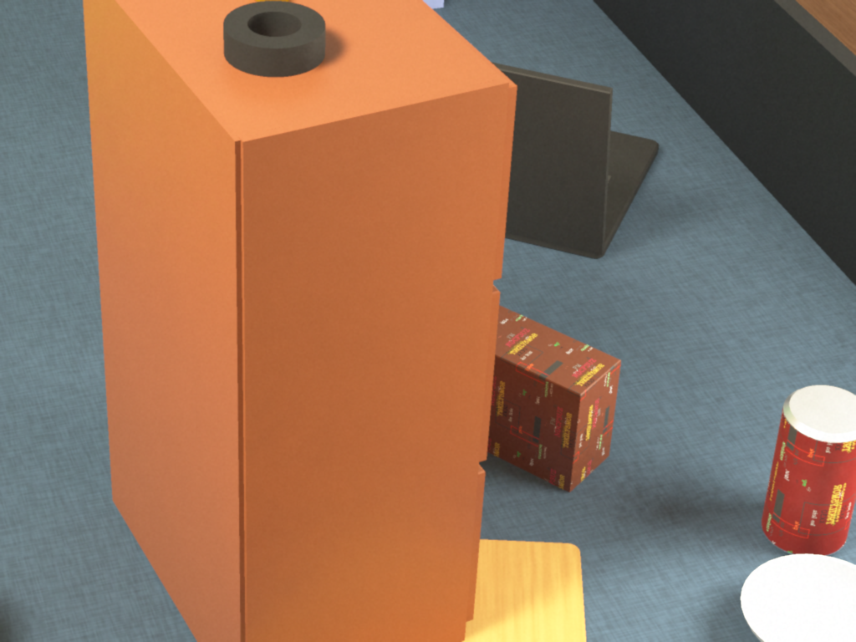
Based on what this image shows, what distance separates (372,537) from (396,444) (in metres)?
0.08

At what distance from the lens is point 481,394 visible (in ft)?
4.32

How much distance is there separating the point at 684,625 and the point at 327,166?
1.676 feet

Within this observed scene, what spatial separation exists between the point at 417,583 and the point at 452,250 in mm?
273

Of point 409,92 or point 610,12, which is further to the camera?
point 610,12

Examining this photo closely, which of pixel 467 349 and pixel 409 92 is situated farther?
pixel 467 349

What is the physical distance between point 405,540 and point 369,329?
0.618 feet

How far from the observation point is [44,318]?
1746mm

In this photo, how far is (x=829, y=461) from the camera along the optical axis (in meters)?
1.48

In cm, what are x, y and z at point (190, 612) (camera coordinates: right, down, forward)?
(-16.9, 20.7, 143.4)

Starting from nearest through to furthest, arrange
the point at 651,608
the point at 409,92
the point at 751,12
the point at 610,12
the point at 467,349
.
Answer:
1. the point at 409,92
2. the point at 467,349
3. the point at 651,608
4. the point at 751,12
5. the point at 610,12

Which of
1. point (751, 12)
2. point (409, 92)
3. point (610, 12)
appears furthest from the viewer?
point (610, 12)

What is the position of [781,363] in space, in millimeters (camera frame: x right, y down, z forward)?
(305, 36, 1743)

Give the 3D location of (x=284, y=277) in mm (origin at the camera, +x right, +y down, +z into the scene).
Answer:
(-84, -26, 1182)

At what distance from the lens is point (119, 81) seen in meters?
1.28

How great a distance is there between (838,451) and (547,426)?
0.23 metres

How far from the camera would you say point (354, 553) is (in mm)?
1342

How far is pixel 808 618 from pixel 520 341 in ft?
1.01

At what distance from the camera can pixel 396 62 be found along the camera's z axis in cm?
119.8

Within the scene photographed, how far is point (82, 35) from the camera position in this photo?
216.4cm

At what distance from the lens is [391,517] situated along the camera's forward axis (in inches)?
52.79

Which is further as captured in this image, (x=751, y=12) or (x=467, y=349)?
(x=751, y=12)

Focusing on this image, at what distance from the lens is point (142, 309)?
135.6cm
